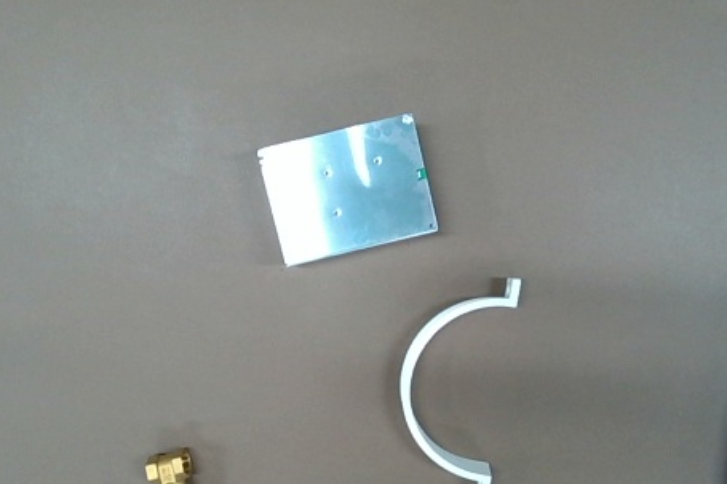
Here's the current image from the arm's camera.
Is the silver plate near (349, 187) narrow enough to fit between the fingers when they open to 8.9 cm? No
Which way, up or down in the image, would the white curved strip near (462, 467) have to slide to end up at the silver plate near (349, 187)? up
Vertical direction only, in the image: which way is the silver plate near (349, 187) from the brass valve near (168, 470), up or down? up
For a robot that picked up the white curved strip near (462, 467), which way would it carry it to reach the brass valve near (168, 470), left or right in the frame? left
